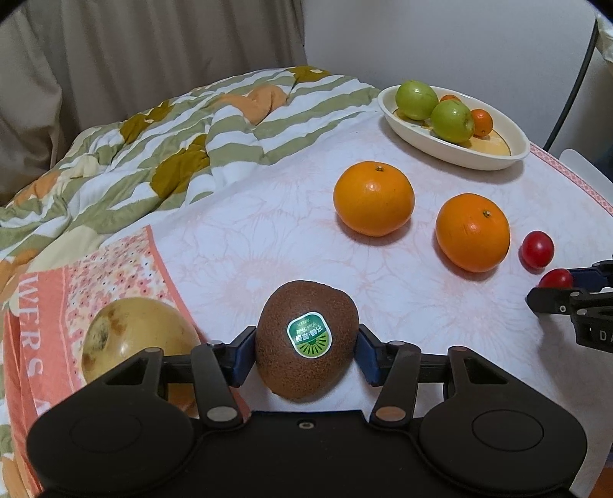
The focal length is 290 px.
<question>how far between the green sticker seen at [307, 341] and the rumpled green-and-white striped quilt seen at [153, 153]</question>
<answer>76.4cm.</answer>
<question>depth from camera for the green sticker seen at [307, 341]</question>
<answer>12.4cm.</answer>
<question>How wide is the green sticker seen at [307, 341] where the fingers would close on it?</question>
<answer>1.8cm.</answer>
